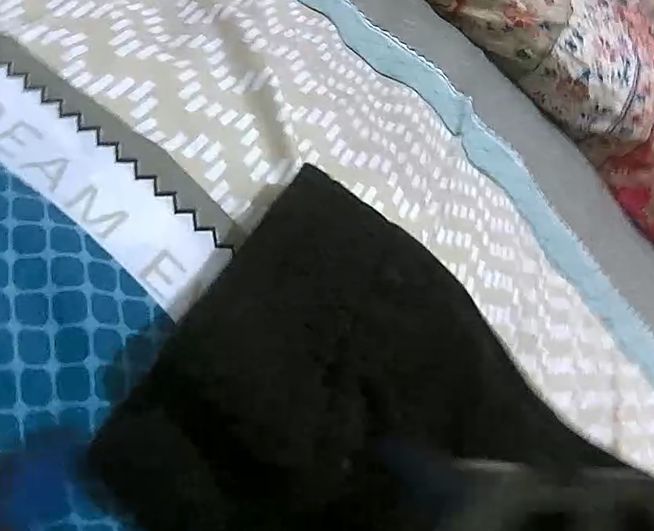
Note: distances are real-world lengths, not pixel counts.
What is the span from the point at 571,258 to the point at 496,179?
0.11m

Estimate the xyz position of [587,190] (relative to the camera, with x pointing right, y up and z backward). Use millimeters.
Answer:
(302, 88, -622)

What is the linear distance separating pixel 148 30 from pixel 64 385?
18.7 cm

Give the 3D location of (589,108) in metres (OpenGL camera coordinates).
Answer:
(0.319, 0.187, -0.634)

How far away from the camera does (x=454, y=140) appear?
42.7 cm

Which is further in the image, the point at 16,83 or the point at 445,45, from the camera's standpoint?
the point at 445,45

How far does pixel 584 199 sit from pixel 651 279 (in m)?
0.14

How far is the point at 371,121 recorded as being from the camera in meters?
0.34

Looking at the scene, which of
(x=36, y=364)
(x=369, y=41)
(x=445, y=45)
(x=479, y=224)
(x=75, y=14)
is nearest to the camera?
(x=36, y=364)

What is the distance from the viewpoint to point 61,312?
15.0 cm

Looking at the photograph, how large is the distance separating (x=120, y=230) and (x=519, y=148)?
0.44m

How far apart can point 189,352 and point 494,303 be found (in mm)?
225

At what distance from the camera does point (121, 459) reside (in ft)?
0.44

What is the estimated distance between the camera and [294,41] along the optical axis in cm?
34.0

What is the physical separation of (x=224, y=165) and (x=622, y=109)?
58.4 cm

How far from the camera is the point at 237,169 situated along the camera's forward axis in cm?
23.5

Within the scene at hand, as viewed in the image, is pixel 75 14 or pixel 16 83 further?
pixel 75 14

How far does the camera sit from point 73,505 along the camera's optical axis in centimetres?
12.3

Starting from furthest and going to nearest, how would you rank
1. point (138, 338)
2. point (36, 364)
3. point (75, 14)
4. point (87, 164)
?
point (75, 14) > point (87, 164) > point (138, 338) > point (36, 364)

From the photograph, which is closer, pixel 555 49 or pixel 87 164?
pixel 87 164

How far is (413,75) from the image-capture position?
0.45 metres

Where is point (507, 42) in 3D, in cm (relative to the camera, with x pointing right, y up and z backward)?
(21.1, 25.0, -60.9)

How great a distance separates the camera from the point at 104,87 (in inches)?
8.42
